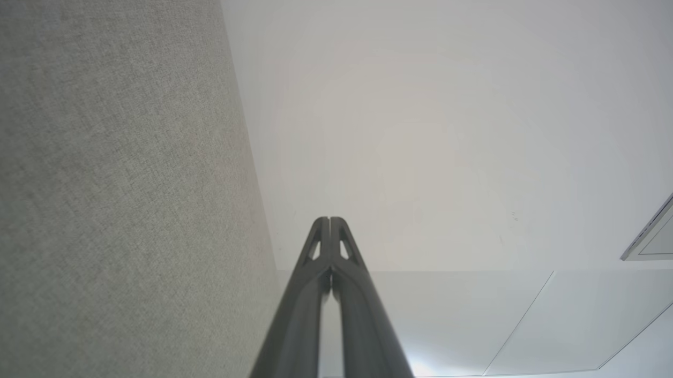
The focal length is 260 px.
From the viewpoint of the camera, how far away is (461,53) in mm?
337

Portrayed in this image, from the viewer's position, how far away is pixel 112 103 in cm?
15.0

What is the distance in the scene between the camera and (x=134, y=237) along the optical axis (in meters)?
0.166

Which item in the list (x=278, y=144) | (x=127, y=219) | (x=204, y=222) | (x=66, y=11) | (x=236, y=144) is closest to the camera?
(x=66, y=11)

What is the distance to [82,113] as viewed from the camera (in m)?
0.132

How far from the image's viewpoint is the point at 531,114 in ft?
1.223

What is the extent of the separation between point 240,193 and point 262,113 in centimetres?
13.4

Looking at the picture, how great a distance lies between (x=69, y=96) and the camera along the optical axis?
0.125 m

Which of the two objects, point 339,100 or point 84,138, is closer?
point 84,138

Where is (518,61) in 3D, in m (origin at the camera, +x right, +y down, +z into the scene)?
(0.240, -0.169, 0.337)

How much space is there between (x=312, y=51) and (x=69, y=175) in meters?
0.304

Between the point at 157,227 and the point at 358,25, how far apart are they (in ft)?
1.048

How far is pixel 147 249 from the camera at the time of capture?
0.578ft

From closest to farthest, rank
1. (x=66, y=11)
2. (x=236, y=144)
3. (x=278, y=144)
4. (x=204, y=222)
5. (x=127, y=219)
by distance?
(x=66, y=11)
(x=127, y=219)
(x=204, y=222)
(x=236, y=144)
(x=278, y=144)

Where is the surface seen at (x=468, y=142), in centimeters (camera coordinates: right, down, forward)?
(20.3, -7.3, 40.4)

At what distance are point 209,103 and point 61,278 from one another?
19.3 centimetres

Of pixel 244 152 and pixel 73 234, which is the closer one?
pixel 73 234

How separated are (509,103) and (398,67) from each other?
168 millimetres

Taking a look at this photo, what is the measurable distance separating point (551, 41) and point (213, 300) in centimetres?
52.3

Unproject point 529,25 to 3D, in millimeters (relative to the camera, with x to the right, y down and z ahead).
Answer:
(257, -217, 335)

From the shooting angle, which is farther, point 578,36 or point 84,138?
point 578,36

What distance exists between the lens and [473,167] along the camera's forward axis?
1.400 ft

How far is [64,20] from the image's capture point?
0.392 feet
